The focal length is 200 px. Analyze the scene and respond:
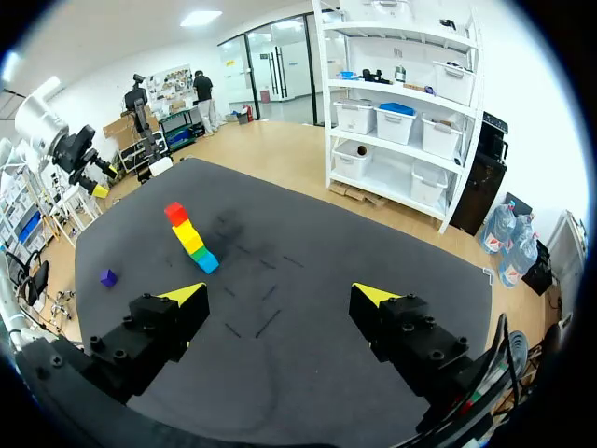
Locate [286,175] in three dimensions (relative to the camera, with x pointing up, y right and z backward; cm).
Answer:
(45.3, 0.9, -206.9)

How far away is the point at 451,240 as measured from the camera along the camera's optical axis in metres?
1.11

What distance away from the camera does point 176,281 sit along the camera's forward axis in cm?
33.3

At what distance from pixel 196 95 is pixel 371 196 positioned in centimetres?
442.5

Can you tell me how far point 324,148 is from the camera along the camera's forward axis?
2506 millimetres

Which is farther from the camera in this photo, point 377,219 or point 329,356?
point 377,219

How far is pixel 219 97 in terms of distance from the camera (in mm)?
4040

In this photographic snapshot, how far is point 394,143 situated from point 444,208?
0.66 meters

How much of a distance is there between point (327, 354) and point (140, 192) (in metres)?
0.83

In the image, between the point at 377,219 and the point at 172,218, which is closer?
the point at 172,218

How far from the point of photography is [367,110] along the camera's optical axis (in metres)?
1.14

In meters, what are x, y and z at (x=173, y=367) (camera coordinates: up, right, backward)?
(-0.235, -0.175, -0.204)

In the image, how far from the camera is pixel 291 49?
259.4 cm

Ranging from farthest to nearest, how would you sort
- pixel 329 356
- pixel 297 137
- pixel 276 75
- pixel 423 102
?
pixel 276 75 → pixel 297 137 → pixel 423 102 → pixel 329 356

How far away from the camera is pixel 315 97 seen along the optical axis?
2.95 metres

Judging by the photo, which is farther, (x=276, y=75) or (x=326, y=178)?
(x=276, y=75)

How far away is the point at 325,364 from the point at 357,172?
150.4 cm

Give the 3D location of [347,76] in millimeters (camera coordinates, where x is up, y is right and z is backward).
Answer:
(1008, 437, -1089)

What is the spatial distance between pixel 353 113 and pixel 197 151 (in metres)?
2.82

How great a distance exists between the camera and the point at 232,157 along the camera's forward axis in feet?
8.68

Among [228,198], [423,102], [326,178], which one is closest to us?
[228,198]

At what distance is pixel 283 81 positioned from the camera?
10.419 feet

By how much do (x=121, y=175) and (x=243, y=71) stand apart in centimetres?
350.9
